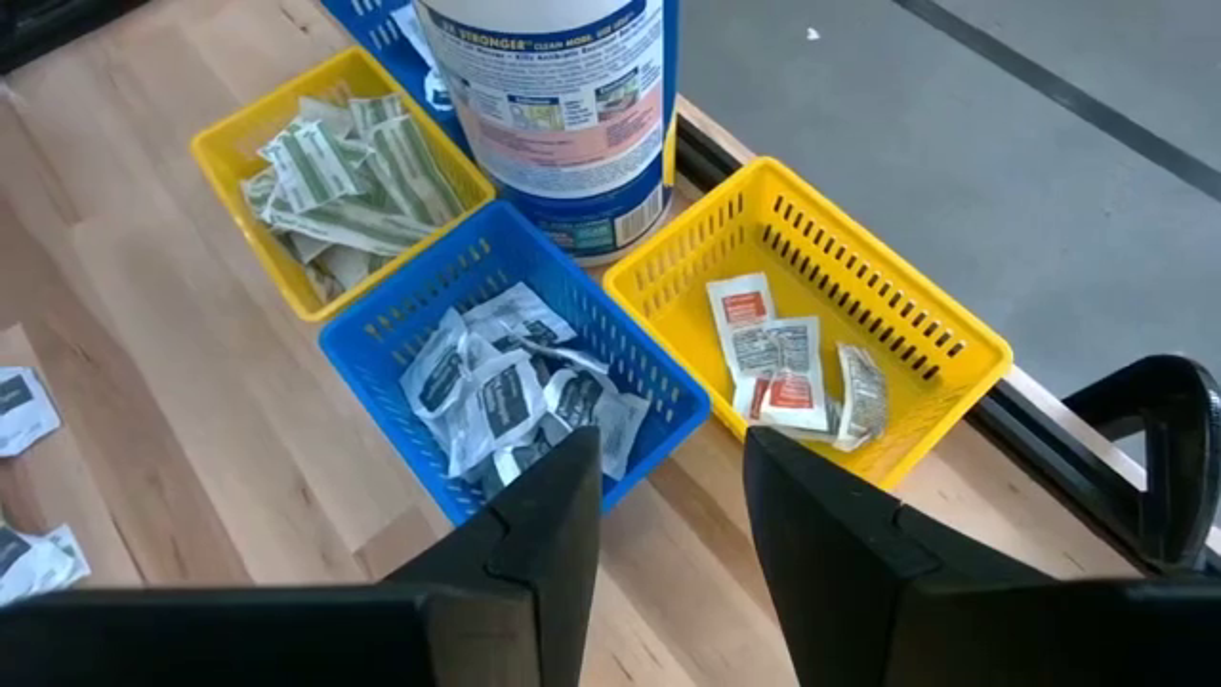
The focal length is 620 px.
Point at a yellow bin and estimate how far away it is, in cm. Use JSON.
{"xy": [350, 77], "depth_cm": 36.7}
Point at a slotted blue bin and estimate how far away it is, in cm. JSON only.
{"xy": [493, 254], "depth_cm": 32.6}
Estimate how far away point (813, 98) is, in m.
1.529
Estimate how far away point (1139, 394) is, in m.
0.290
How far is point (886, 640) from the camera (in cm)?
6.0
